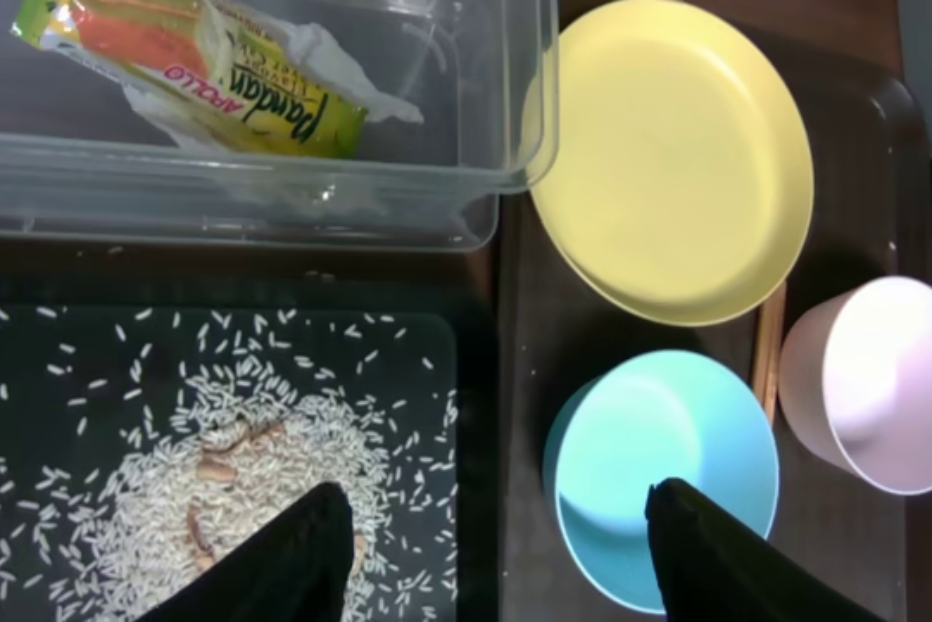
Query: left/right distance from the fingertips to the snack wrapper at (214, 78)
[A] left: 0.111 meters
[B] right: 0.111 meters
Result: [A]
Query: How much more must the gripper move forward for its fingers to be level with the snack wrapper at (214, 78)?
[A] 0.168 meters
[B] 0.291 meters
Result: [A]
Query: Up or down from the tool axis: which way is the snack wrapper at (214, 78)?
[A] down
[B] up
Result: [B]
